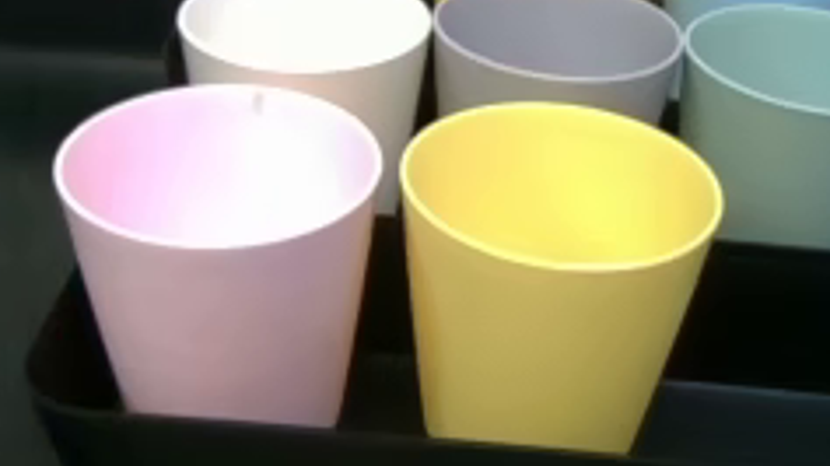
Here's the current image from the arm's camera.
If the hand sits mid-frame, which side of it, left or right, has less room to spare because of the pink cup?
Answer:
left
If the pink cup were pushed sideways toward the image's nearest edge, would it go right or left?
Answer:
left
